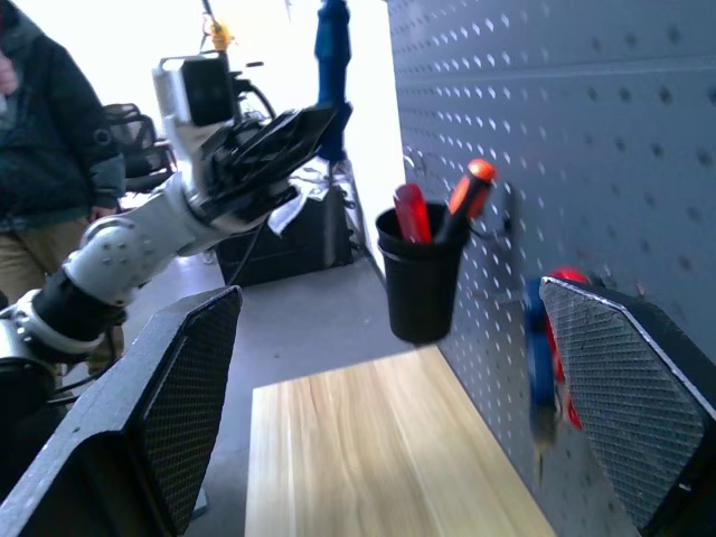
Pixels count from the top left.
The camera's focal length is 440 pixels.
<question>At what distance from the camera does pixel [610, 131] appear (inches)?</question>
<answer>About 9.2 in</answer>
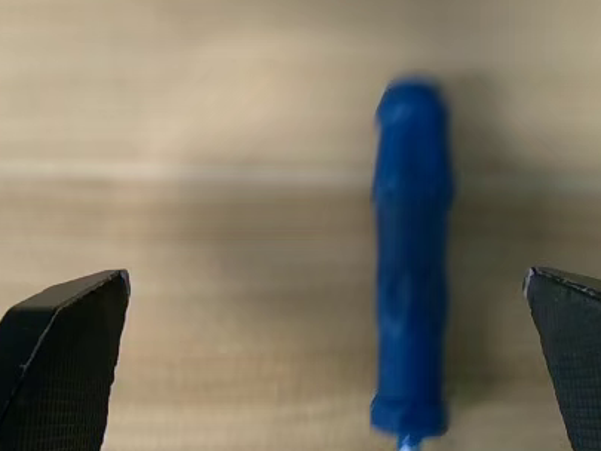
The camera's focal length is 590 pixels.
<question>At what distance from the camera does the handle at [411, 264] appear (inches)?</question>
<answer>About 5.4 in</answer>
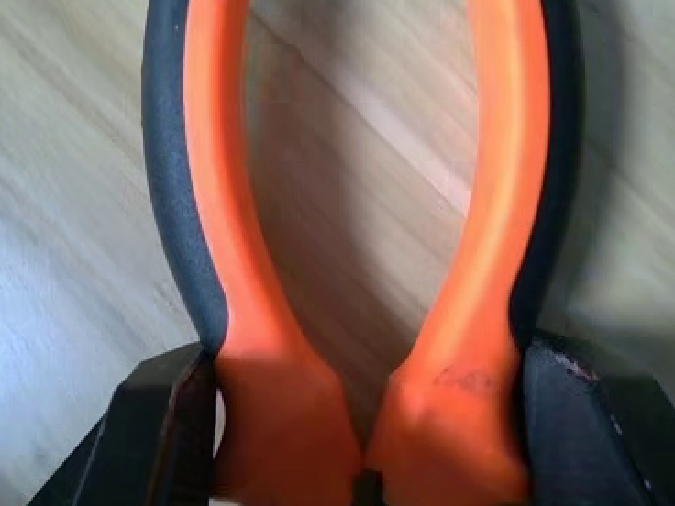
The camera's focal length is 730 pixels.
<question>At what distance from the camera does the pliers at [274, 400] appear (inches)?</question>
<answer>About 3.5 in</answer>
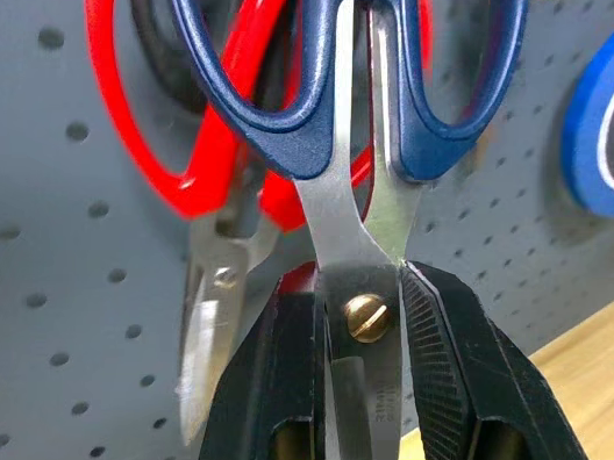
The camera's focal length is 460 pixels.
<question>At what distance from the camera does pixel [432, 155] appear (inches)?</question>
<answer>About 3.5 in</answer>
